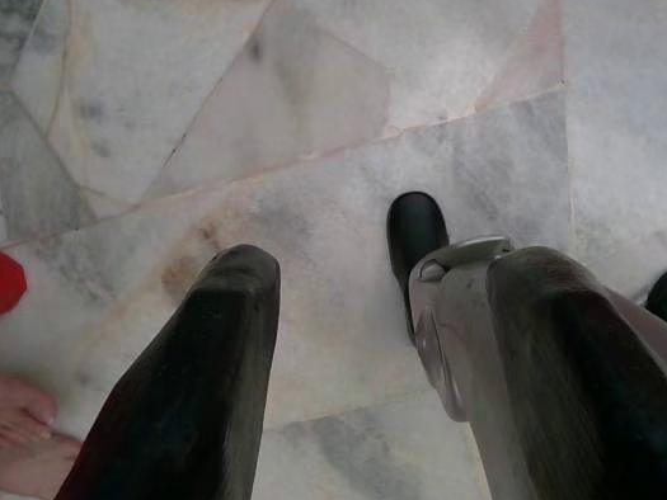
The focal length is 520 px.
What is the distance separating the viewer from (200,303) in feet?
0.239

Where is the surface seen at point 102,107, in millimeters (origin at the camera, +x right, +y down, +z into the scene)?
(-285, -176, 630)

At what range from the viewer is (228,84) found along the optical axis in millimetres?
611

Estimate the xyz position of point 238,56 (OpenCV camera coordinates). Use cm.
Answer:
(-11.4, -23.2, 60.7)

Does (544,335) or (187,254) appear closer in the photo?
(544,335)

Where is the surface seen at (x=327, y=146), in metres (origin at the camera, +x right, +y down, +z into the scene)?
(-0.008, -0.124, 0.607)

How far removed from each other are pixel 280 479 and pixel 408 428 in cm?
17.7

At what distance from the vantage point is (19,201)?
65.2 centimetres

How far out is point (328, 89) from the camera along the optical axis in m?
0.600

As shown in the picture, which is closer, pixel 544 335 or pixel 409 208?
pixel 544 335

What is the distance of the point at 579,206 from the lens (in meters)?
0.591

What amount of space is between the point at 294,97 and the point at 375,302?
26.5 centimetres

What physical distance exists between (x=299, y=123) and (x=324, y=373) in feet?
1.007

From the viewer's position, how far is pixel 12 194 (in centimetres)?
65.3

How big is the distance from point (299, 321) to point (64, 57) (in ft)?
1.436

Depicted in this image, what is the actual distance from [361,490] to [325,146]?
0.433m

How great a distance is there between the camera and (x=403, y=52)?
1.936 ft

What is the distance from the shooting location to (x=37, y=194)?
64.9cm

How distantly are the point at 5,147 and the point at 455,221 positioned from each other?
0.568 metres

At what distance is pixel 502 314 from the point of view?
0.301ft
